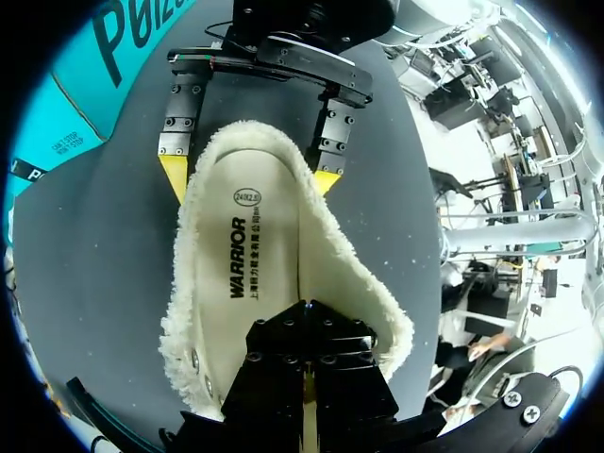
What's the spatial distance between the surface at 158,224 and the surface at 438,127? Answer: 239.6 cm
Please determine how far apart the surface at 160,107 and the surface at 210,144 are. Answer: 10.0 cm
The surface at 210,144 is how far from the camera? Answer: 9.9 cm
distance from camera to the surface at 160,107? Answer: 11.6 cm
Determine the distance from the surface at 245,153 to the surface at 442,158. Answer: 206.2 cm
